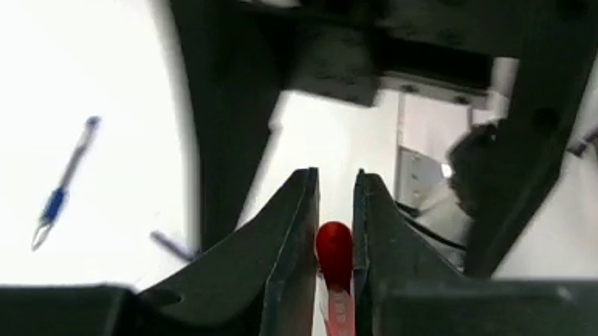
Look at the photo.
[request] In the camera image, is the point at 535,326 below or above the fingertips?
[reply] below
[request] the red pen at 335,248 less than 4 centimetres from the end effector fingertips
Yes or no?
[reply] yes
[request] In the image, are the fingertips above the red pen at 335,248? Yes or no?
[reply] yes
